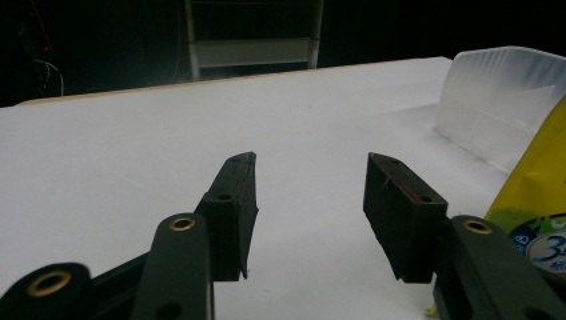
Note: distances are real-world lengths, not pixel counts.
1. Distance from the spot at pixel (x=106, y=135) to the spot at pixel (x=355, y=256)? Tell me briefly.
approx 11.2 in
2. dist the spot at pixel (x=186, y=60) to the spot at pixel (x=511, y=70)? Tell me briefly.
Estimated: 59.3 in.
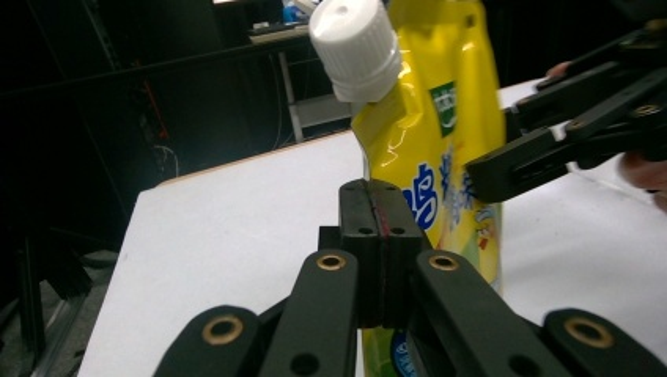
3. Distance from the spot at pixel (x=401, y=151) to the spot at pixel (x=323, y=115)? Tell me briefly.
approx 68.5 in
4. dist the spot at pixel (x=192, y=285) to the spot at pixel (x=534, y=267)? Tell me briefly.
Estimated: 11.7 in.
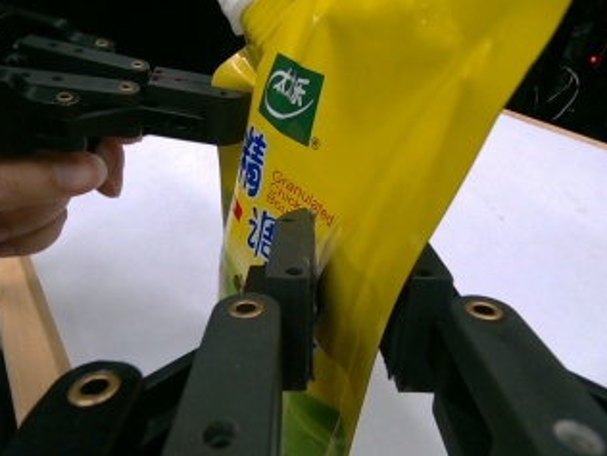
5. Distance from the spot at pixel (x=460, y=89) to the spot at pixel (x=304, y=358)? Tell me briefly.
approx 2.1 in
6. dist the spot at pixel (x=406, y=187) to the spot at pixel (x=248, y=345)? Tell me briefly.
Estimated: 1.5 in.
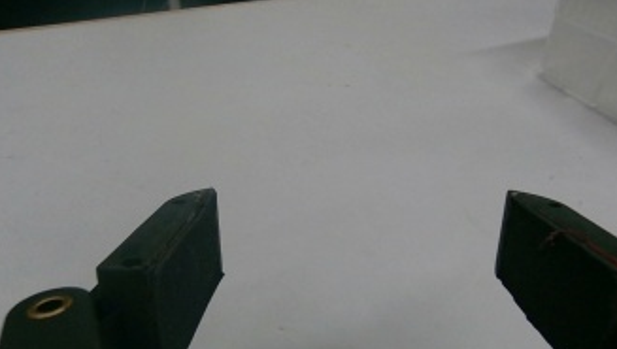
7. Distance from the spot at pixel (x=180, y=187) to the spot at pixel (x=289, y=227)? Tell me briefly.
approx 2.6 in
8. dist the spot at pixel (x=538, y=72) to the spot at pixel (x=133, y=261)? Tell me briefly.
Estimated: 14.5 in.
